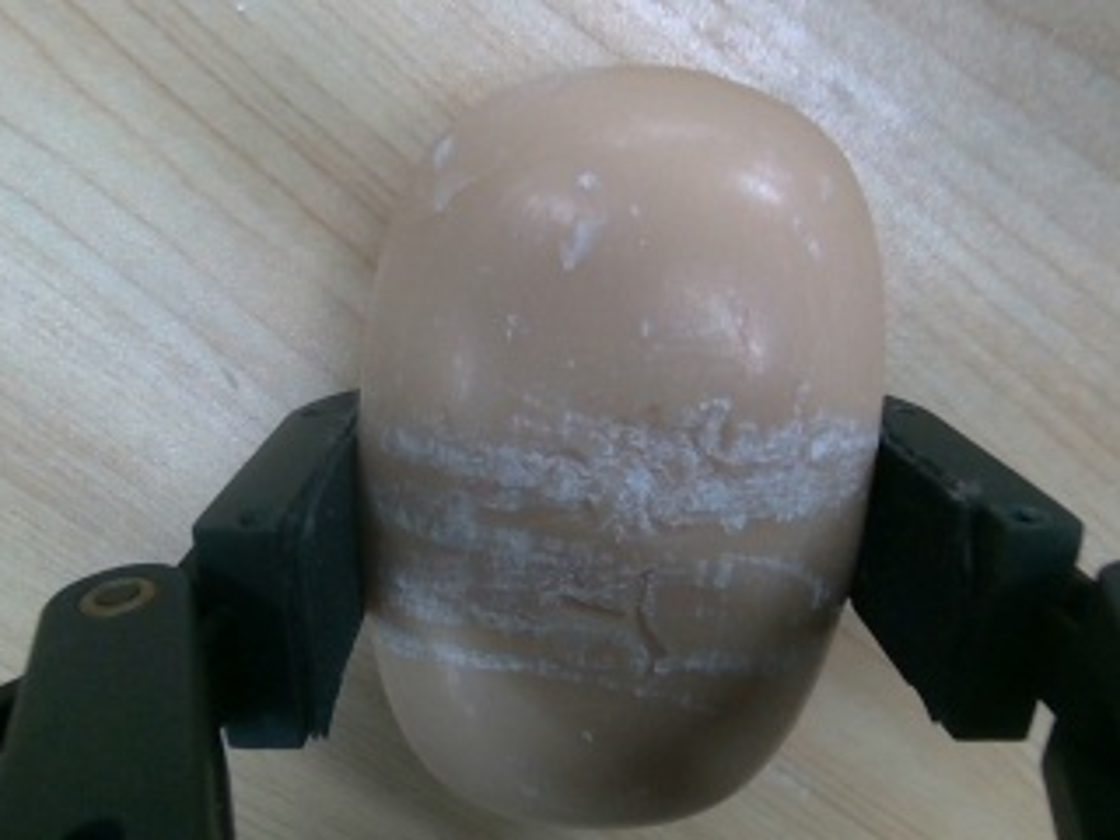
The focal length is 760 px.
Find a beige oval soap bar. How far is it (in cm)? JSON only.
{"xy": [624, 386], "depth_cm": 6.9}
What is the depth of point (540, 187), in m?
0.067
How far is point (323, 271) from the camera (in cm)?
9.7
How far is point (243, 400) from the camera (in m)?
0.102
